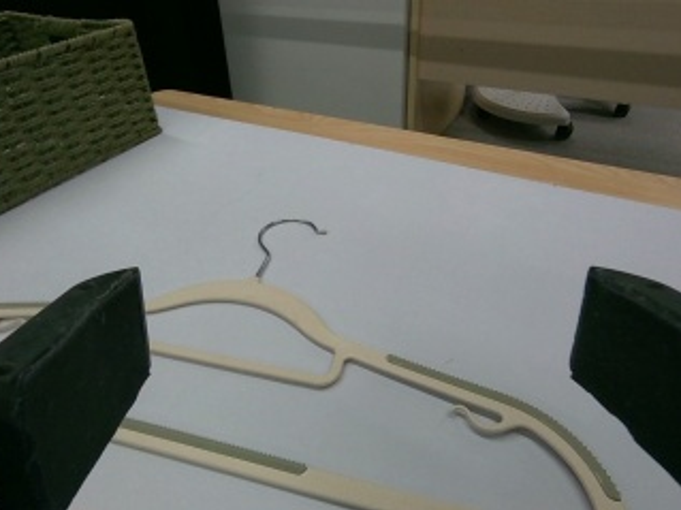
closer one? point (568, 86) / point (24, 135)

point (24, 135)

For point (139, 342) and point (280, 312), which is farther from the camera?

point (280, 312)

How much depth separates point (182, 203) from point (483, 84)? Round it.

100 centimetres

Distance between point (139, 342) and point (24, 135) please
Round it.

43 centimetres

What distance separates point (182, 203) from point (549, 346)? Round it.

31 centimetres

How far from the camera would you say point (549, 346) is? Round it.

27 centimetres

